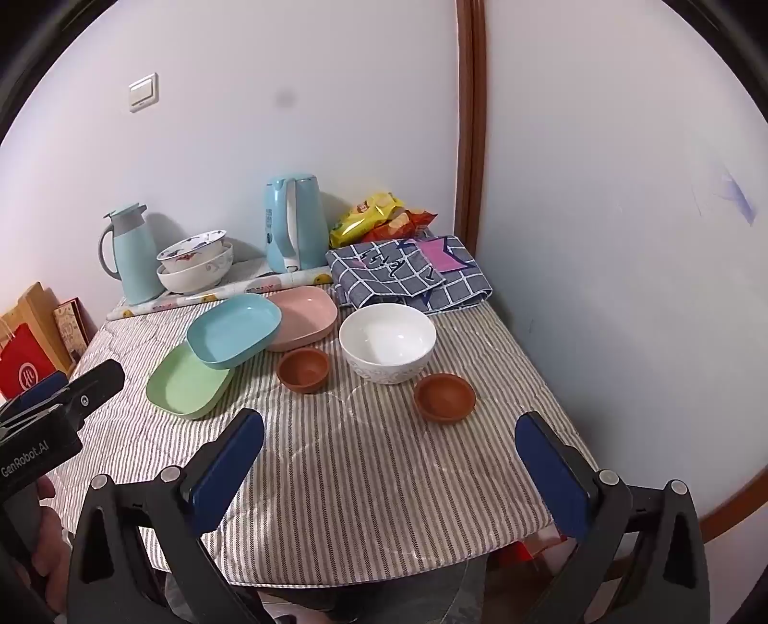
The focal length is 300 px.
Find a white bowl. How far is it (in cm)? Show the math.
Location: (388, 341)
Opposite edges: (340, 343), (434, 343)
Size in the image = 434 - 340 = 94 px
Actual size ≈ 12.0 cm
Depth = focal length · actual size / size in the image = 300 · 12.0 / 94 = 38.3 cm
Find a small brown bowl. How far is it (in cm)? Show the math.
Location: (302, 369)
Opposite edges: (276, 370), (329, 370)
Size in the image = 329 - 276 = 53 px
Actual size ≈ 7.1 cm
Depth = focal length · actual size / size in the image = 300 · 7.1 / 53 = 40.2 cm
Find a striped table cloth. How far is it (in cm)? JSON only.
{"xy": [355, 490], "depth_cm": 27.0}
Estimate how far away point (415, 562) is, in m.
0.210
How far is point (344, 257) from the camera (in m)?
0.539
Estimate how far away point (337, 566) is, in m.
0.205
